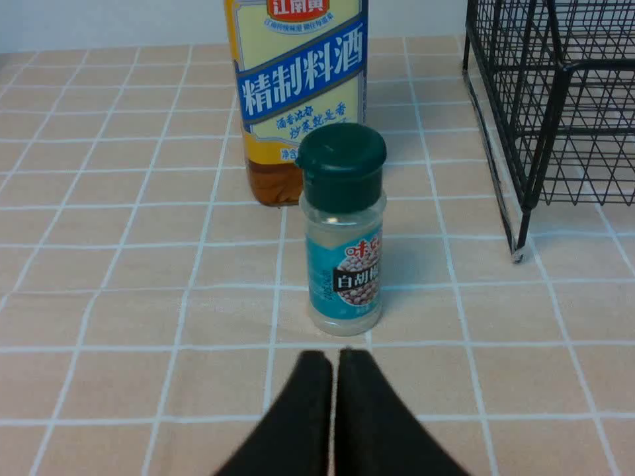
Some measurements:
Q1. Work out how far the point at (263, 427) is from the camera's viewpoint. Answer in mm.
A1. 85

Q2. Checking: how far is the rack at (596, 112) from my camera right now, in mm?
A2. 451

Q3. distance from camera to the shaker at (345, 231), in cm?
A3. 25.3

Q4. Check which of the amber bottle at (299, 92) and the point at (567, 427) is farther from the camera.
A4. amber bottle at (299, 92)

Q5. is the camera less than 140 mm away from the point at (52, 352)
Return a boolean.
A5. false

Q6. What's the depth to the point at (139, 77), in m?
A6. 0.529

